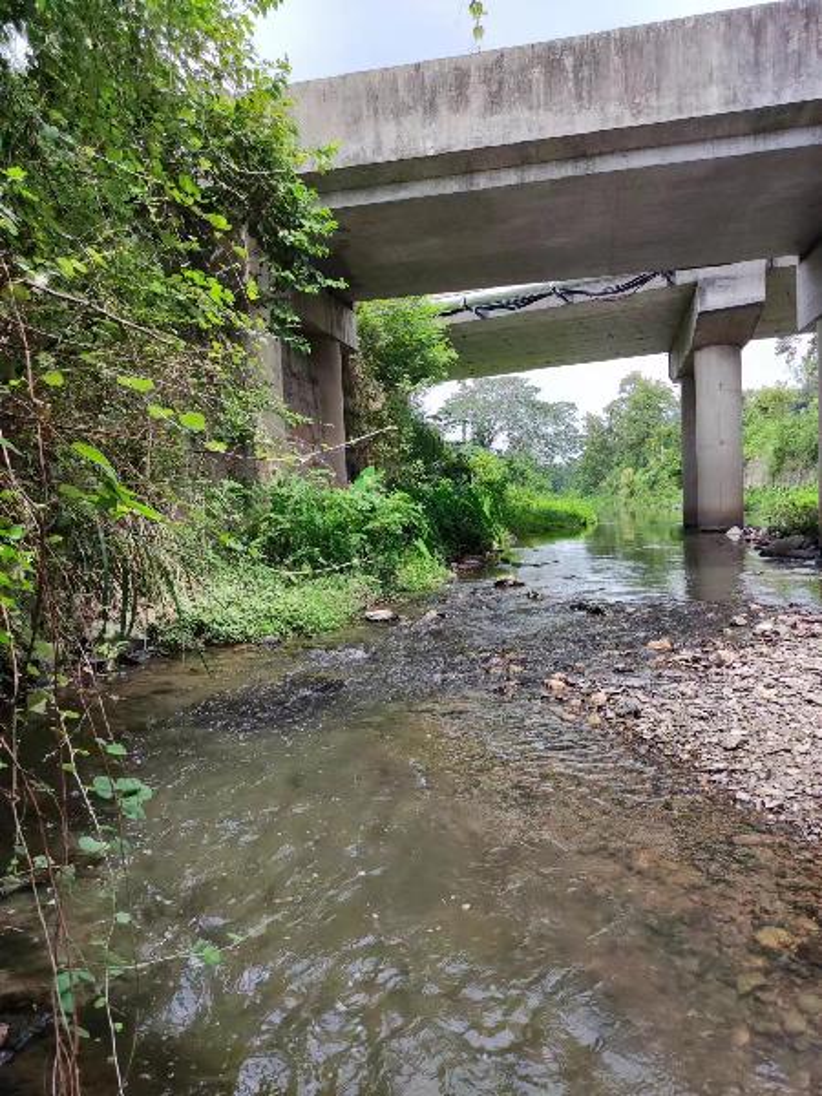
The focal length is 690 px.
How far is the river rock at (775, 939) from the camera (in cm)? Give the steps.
Opposite edges: (754, 935), (795, 943)
Real size ≈ 13.2 cm
Apparent size = √((795 - 754)² + (943 - 935)²) = 42 px
Distance = focal length × real size / apparent size = 690 × 13.2 / 42 = 216.9 cm
